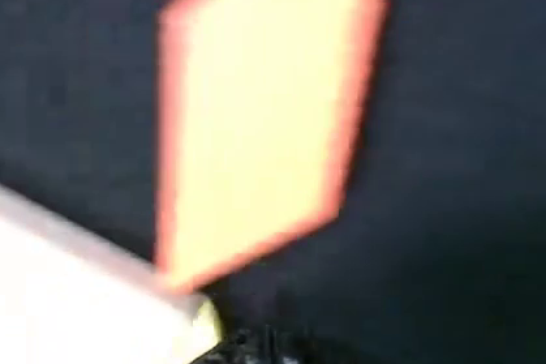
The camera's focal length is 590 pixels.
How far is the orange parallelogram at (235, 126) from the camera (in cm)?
10.3
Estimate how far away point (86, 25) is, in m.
0.096
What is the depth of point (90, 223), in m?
0.114
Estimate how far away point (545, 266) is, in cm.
11.3
